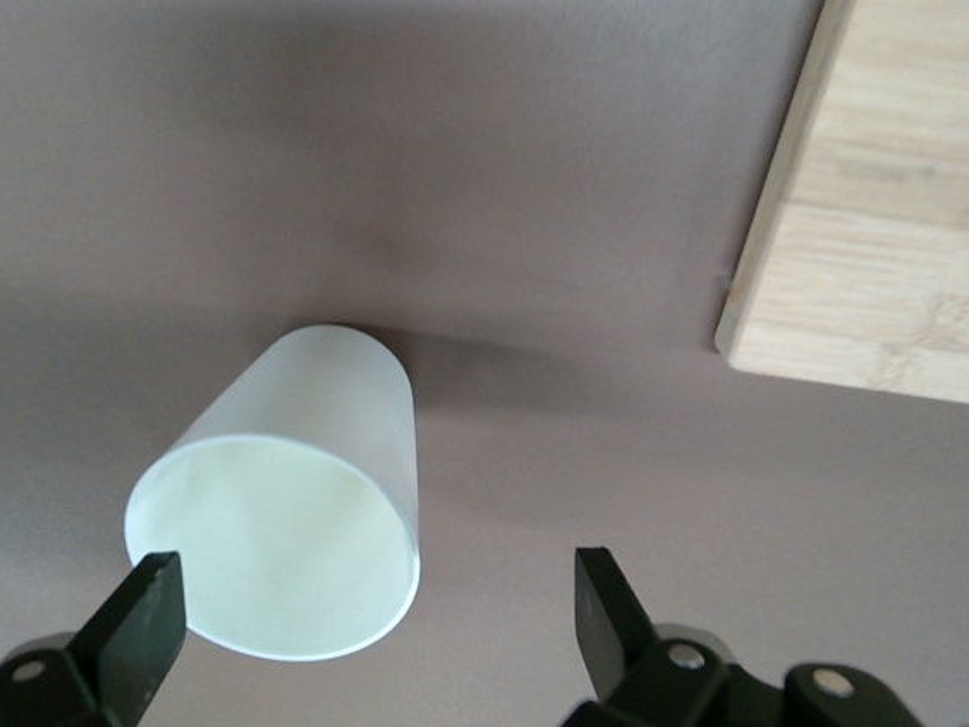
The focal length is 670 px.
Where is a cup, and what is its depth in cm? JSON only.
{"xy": [334, 447], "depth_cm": 15.4}
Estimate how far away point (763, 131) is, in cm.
19.0
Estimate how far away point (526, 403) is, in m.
0.233
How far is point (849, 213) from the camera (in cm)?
18.5
